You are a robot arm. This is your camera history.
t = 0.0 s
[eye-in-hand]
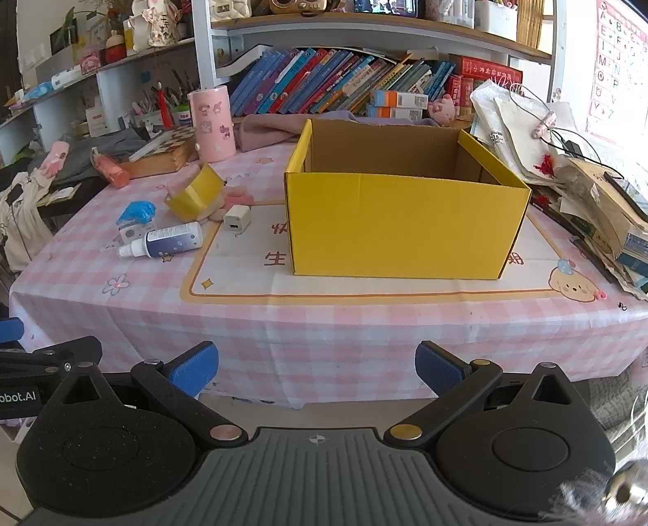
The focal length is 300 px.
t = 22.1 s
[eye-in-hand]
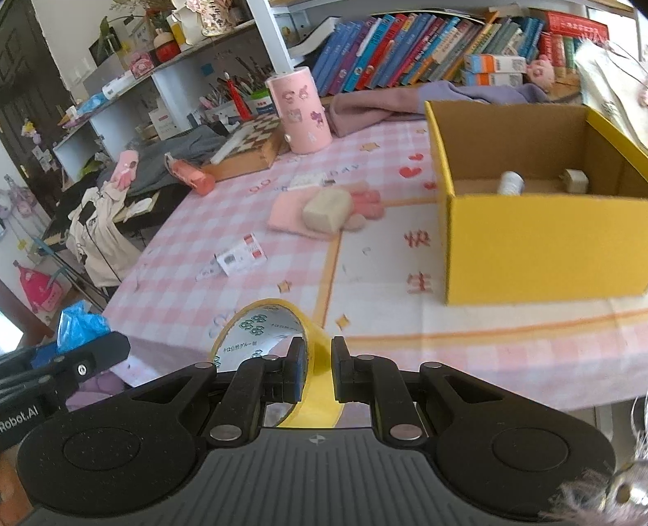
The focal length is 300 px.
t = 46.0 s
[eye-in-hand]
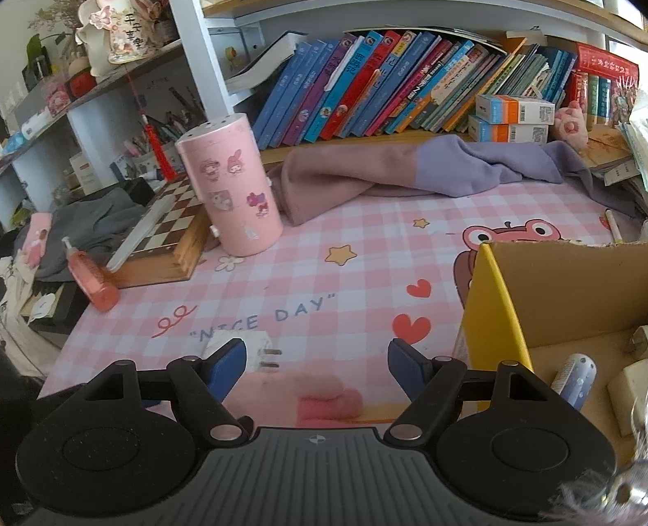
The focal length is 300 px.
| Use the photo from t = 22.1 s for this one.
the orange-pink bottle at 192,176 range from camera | 22 in. |
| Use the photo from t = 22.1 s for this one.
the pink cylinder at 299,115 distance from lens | 20 in. |
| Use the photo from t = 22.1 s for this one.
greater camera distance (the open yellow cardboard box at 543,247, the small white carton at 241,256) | The small white carton. |
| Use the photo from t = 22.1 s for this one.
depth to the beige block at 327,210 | 14 in. |
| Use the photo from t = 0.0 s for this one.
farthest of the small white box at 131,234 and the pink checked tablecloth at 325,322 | The small white box. |
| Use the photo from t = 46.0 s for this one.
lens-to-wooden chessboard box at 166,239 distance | 14 in. |
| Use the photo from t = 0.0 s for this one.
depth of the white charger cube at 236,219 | 15 in. |
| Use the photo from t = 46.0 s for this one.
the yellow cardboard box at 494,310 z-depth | 5 in. |
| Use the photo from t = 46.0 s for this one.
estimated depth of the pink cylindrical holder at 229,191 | 13 in. |
